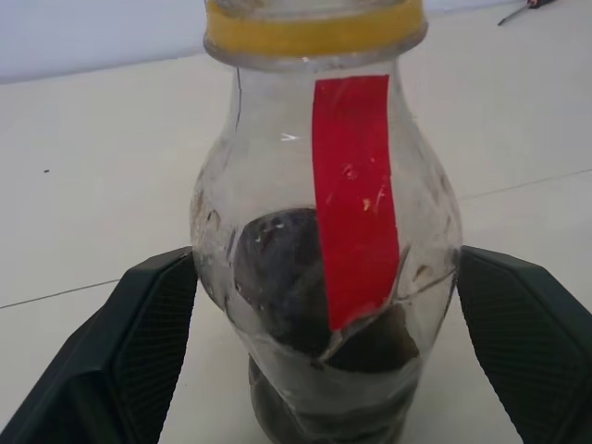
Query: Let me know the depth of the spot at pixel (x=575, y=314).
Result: 6.4 cm.
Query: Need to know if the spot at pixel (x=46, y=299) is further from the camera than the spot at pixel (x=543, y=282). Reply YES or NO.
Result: YES.
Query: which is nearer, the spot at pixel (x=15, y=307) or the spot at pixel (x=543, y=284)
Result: The spot at pixel (x=543, y=284).
